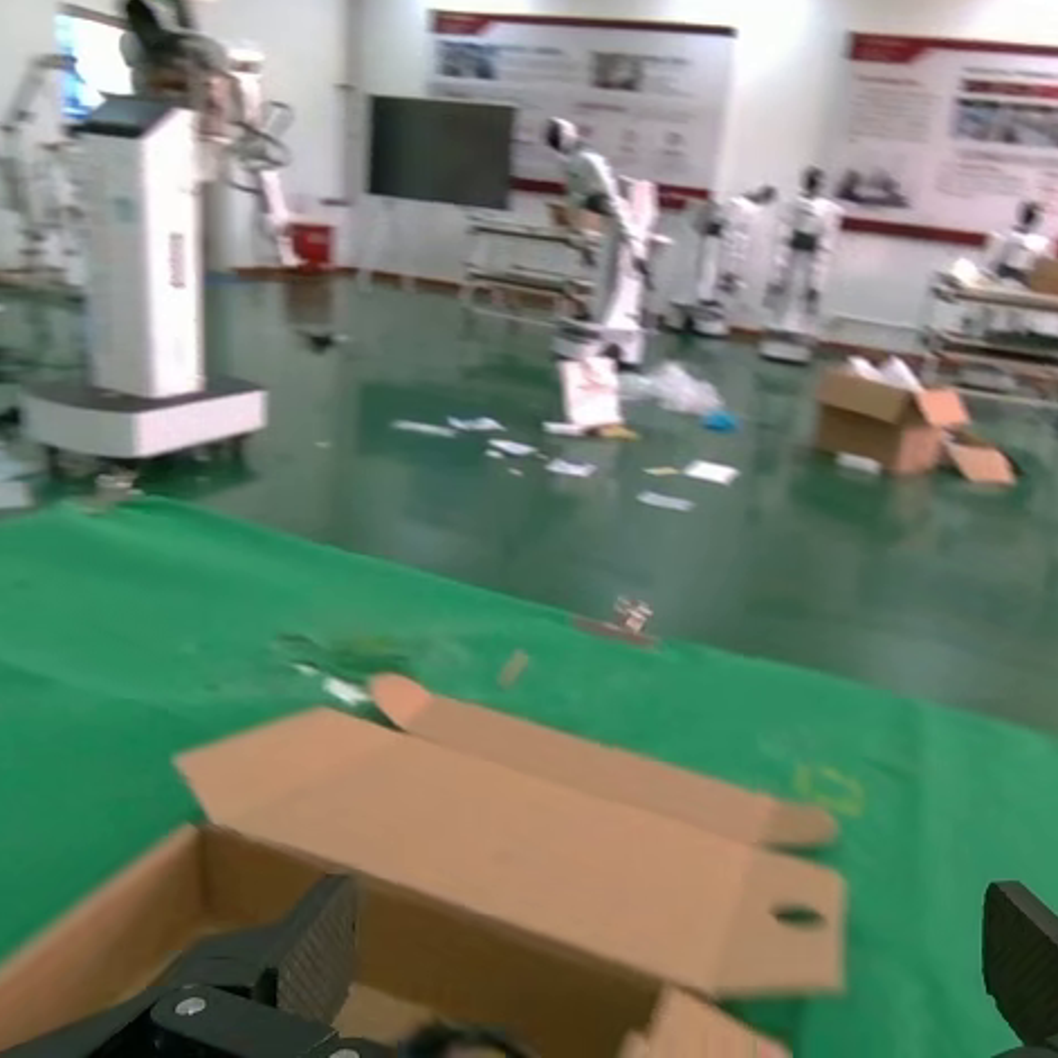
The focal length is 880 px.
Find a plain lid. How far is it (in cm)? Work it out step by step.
Pixel: (641, 890)
Opposite edges: (203, 750), (842, 956)
Size in the image = sqrt((842 - 203)^2 + (956 - 750)^2) = 671 px
True size: about 32.4 cm
Depth = focal length * true size / size in the image = 880 * 32.4 / 671 = 42.5 cm
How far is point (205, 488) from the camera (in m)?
2.916
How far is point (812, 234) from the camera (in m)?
5.954
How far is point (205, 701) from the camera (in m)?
0.560
